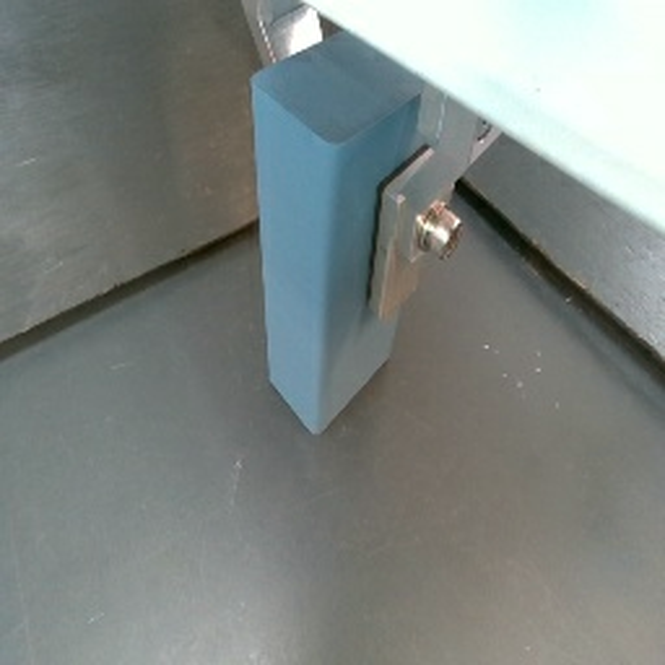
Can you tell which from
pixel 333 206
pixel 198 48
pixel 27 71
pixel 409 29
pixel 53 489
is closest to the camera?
pixel 409 29

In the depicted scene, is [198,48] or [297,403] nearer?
[297,403]

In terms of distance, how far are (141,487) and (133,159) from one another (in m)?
0.115

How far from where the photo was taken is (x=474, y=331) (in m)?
0.198

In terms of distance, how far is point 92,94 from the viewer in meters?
0.183

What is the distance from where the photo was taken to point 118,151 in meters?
0.189

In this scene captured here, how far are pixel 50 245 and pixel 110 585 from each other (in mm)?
115

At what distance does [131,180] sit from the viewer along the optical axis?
0.632 ft

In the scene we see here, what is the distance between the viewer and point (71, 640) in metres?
0.129

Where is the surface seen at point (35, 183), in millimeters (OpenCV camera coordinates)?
(-127, -50, 176)

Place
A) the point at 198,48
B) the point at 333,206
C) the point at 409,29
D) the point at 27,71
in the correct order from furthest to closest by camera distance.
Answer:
1. the point at 198,48
2. the point at 27,71
3. the point at 333,206
4. the point at 409,29

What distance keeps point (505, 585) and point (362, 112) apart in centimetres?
12.7

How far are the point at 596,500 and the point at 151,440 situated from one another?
0.581ft

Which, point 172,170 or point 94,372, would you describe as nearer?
point 94,372

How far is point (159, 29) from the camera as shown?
0.634 ft

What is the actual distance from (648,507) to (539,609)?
0.059 m

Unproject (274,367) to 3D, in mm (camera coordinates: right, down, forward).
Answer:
(-21, 10, 172)

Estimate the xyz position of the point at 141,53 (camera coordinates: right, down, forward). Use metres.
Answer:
(-0.087, -0.100, 0.191)

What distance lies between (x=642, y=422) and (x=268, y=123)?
0.182 metres

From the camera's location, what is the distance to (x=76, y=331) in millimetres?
189

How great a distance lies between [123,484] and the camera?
6.07 inches

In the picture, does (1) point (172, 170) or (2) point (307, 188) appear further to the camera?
(1) point (172, 170)

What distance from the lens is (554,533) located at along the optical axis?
0.495 feet
